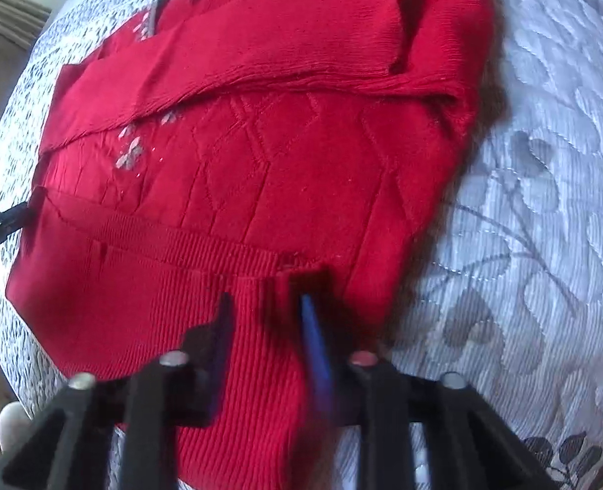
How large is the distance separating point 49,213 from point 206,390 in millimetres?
309

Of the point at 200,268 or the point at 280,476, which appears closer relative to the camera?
the point at 280,476

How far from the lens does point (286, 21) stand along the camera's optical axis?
168mm

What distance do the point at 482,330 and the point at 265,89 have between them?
17.0 centimetres

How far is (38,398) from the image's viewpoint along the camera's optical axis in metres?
0.224

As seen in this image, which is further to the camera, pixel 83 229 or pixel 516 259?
pixel 83 229

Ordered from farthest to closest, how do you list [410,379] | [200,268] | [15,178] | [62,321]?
[15,178] → [62,321] → [200,268] → [410,379]

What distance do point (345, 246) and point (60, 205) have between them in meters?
0.290

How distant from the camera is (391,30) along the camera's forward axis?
0.127m

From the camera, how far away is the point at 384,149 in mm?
132

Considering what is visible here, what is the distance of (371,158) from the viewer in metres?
0.133

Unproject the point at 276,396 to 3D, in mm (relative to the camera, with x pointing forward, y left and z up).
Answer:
(126, 10, -69)

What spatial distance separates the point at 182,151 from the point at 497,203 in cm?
18.6

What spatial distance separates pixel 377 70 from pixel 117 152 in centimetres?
21.7

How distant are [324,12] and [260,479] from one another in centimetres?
27.1

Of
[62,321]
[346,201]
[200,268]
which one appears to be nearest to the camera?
[346,201]

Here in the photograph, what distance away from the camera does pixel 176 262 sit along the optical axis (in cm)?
16.5

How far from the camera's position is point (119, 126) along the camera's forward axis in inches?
8.84

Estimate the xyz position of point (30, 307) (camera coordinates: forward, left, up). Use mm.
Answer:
(221, 283, -73)

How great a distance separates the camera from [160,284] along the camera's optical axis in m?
0.166

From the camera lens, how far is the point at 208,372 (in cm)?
7.4

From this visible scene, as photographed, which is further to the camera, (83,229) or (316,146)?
(83,229)

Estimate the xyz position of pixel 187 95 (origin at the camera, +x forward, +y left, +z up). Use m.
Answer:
(0.181, 0.077, 0.103)
